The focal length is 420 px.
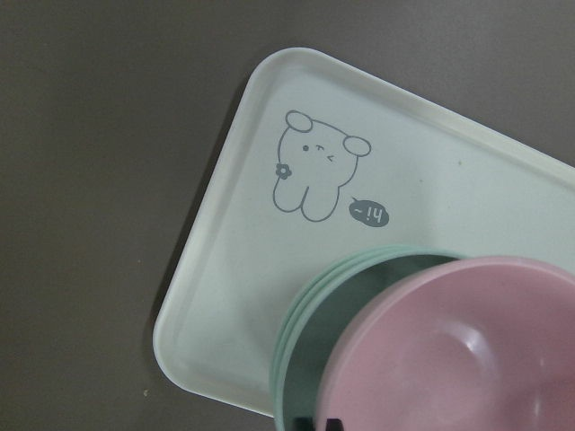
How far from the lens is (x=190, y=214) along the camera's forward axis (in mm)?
259

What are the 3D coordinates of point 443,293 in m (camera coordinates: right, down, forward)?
(0.073, 0.035, 0.197)

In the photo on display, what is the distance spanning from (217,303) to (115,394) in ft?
0.272

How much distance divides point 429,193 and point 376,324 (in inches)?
4.71

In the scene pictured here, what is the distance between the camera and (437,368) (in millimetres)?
212

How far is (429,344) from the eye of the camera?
0.211 meters

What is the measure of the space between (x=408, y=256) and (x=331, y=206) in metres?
0.058

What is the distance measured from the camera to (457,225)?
0.285 meters

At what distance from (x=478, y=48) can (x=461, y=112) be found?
0.046 meters

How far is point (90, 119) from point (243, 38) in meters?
0.105

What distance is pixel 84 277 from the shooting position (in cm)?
25.1

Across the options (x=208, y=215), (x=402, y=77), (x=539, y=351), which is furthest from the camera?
(x=402, y=77)

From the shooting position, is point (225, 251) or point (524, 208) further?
point (524, 208)

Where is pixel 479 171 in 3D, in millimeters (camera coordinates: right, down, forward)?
(131, -32, 286)

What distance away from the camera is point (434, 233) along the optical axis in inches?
11.12

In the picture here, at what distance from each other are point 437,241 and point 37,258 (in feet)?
0.828

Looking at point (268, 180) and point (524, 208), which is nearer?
point (268, 180)

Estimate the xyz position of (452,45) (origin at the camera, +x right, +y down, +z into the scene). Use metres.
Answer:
(0.111, -0.117, 0.282)

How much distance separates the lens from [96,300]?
9.94 inches

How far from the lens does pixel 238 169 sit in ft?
0.857

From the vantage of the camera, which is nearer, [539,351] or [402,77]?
[539,351]

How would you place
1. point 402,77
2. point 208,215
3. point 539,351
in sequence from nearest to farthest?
point 539,351
point 208,215
point 402,77

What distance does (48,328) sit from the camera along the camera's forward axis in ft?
0.817
